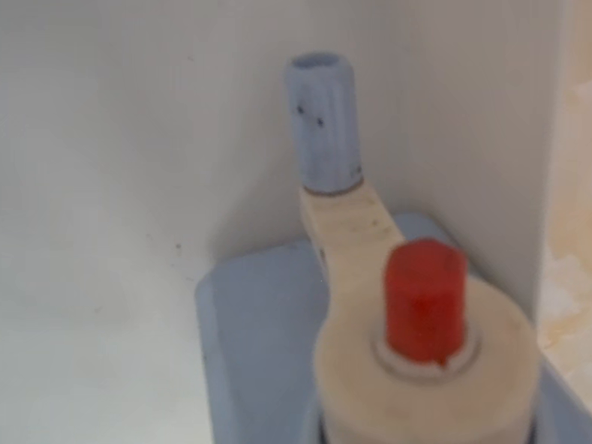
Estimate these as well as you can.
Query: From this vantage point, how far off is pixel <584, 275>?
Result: 5.7 in.
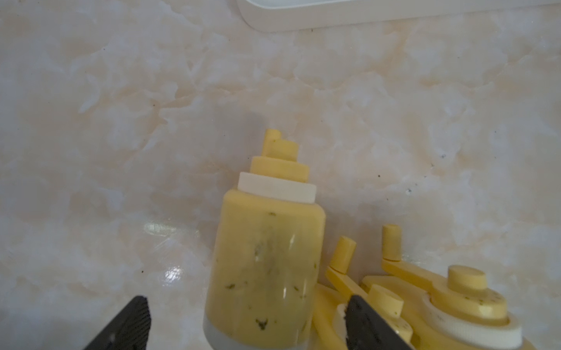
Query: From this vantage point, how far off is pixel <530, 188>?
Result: 8.1 in.
